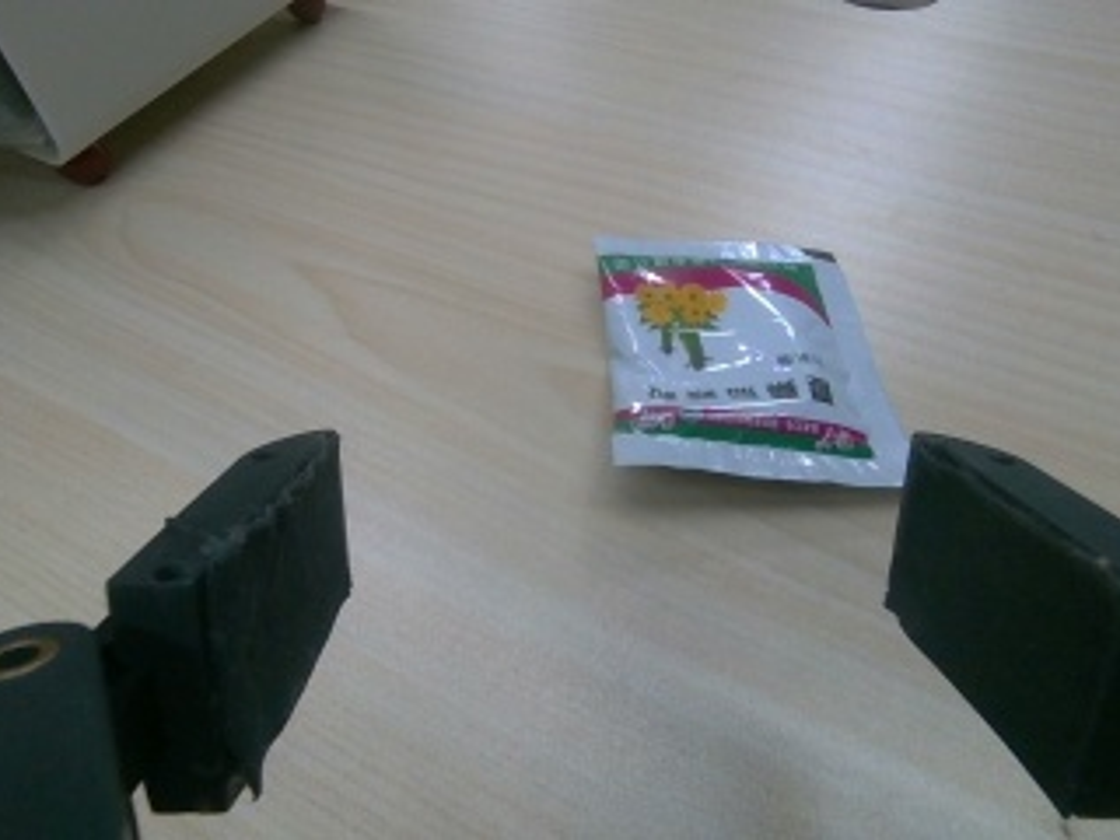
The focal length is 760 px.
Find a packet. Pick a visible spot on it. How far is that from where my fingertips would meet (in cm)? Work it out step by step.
Where the fingertips would meet: at (608, 464), depth ≈ 11.2 cm
Packet: at (740, 365), depth ≈ 18.1 cm
Forward = object depth − fingertip depth = 18.1 − 11.2 = 6.9 cm
Right of the fingertips ≈ 3.7 cm
Down from the fingertips ≈ -1.9 cm
Straight-line distance = √(forward² + right² + down²) = √(6.9² + 3.7² + (-1.9)²) = 8.1 cm
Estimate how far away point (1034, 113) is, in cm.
25.7
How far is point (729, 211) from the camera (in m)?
0.230
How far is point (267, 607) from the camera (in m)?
0.074
